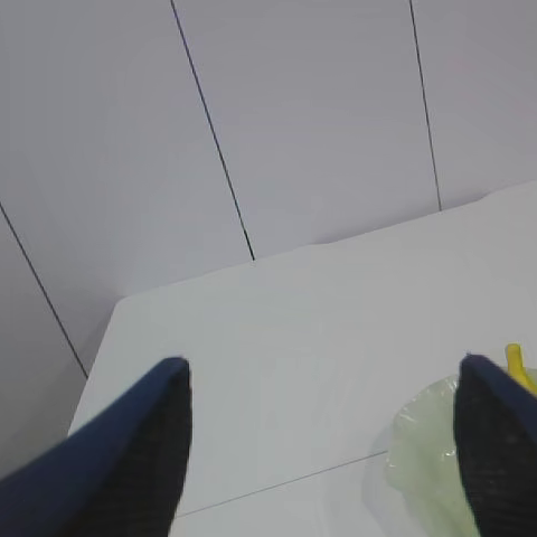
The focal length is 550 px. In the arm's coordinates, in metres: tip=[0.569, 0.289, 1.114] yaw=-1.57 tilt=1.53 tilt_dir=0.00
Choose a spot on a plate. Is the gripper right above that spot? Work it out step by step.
Plate: at (424, 448)
Spot straight below the gripper: below the picture
Offset right in the picture: about 0.046 m
Offset up in the picture: about 0.307 m
Picture right, in the arm's axes = (cos(yaw), sin(yaw)) = (cos(-1.57), sin(-1.57)) = (0.001, -1.000)
Picture up, in the arm's axes = (-sin(yaw), cos(yaw)) = (1.000, 0.001)
Move = offset right * picture right + offset up * picture up = 0.046 * (0.001, -1.000) + 0.307 * (1.000, 0.001) = (0.307, -0.046) m
Target = tip + move = (0.569, 0.289) + (0.307, -0.046) = (0.876, 0.243) m
Distance to move = sqrt(0.307^2 + (-0.046)^2) = 0.310 m
Lined up (within 0.02 m)? 0.310 >= 0.02, so no
